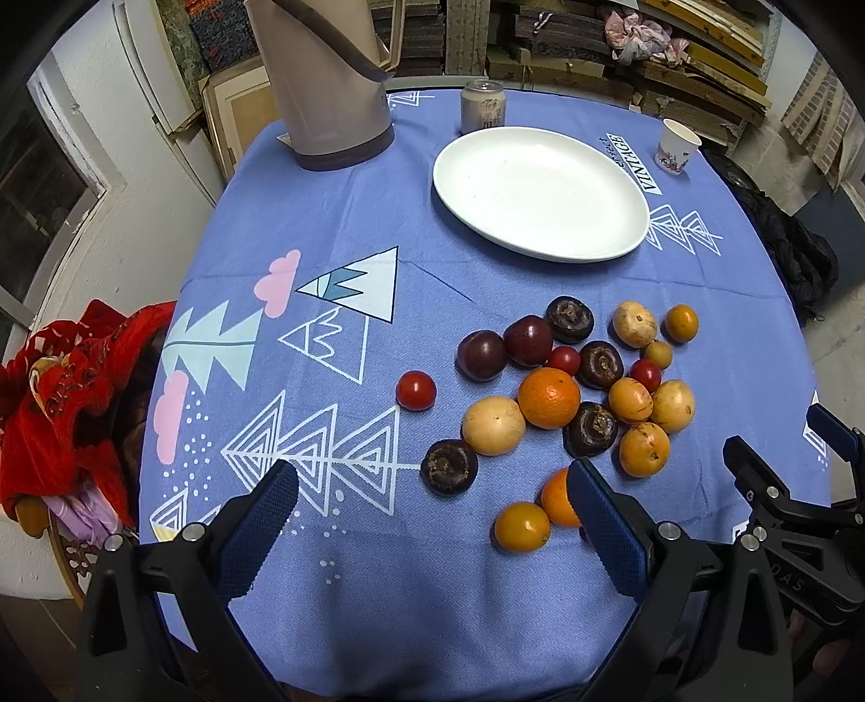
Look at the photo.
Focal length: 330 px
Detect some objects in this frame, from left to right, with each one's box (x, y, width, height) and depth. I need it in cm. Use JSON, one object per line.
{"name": "red cherry tomato", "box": [396, 370, 41, 41], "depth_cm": 24.5}
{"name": "brown water chestnut", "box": [421, 439, 57, 57], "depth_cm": 22.6}
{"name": "white oval plate", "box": [433, 126, 216, 136], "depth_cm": 34.5}
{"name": "pale yellow fruit", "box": [462, 396, 64, 60], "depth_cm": 22.6}
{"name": "orange fruit", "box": [494, 502, 57, 50], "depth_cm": 19.5}
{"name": "orange fruit", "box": [517, 367, 64, 62], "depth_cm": 22.1}
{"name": "orange fruit", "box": [541, 468, 40, 59], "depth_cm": 20.3}
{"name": "red cherry tomato", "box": [545, 346, 36, 30], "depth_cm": 25.0}
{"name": "brown water chestnut", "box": [577, 341, 47, 48], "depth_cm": 25.0}
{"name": "pale yellow fruit", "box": [613, 301, 44, 47], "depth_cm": 25.3}
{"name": "red cherry tomato", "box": [629, 359, 32, 34], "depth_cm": 23.9}
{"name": "pale yellow fruit", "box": [650, 380, 45, 54], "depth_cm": 21.8}
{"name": "orange fruit", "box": [665, 305, 34, 38], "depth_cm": 25.1}

